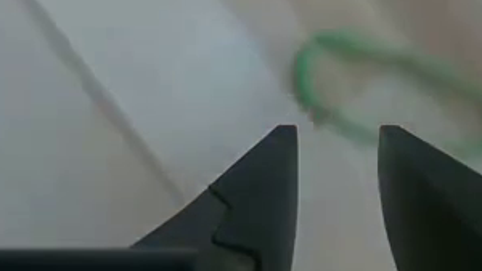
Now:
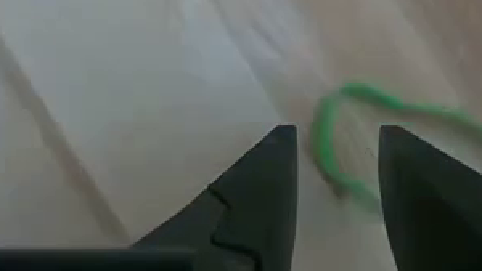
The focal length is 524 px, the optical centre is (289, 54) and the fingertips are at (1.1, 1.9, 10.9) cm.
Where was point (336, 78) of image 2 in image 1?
[307, 29]
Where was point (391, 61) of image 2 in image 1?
[349, 15]
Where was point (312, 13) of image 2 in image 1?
out of view
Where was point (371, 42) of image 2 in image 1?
[333, 1]
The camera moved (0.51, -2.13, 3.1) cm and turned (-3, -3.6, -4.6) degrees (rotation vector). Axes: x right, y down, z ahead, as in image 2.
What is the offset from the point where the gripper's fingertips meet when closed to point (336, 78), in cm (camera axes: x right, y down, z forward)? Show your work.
In image 1: (307, 29)
Lens distortion: small
With the camera's turn undone = (307, 29) rotated by (3, 3.6, 4.6) degrees = (343, 4)
Shift in y = 4 − 78 = -74 px
Pixels from centre = 4 − 54 = -50 px
Depth = (focal length × move down − pixels from centre × move ahead) / shift = (524 × (-2.13) − (-50) × 3.1) / (-74) = (-1116.12 − (-155)) / (-74) = -961.12 / (-74) = 13.0 cm
Right of the camera = (x − centre x) × depth / focal length = (336 − 289) × 13.0 / 524 = 1.2 cm
Down from the camera = (y − centre y) × depth / focal length = (78 − 54) × 13.0 / 524 = 0.6 cm
From the fingertips = (right, down, depth) − fingertips = (1.2, 0.6, 13.0) − (1.1, 1.9, 10.9) = (0.1, -1.3, 2.1) cm
If I closed now, would that point be between the fingertips? no
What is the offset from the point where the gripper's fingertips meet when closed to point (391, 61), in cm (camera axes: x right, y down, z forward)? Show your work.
In image 1: (349, 15)
Lens distortion: small
With the camera's turn undone = (349, 15) rotated by (3, 3.6, 4.6) degrees = (387, -7)
Shift in y = -7 − 61 = -68 px
Pixels from centre = -7 − 54 = -61 px
Depth = (focal length × move down − pixels from centre × move ahead) / shift = (524 × (-2.13) − (-61) × 3.1) / (-68) = (-1116.12 − (-189.1)) / (-68) = -927.02 / (-68) = 13.6 cm
Right of the camera = (x − centre x) × depth / focal length = (391 − 289) × 13.6 / 524 = 2.6 cm
Down from the camera = (y − centre y) × depth / focal length = (61 − 54) × 13.6 / 524 = 0.2 cm
From the fingertips = (right, down, depth) − fingertips = (2.6, 0.2, 13.6) − (1.1, 1.9, 10.9) = (1.5, -1.7, 2.7) cm
If I closed now, would that point be between the fingertips? no
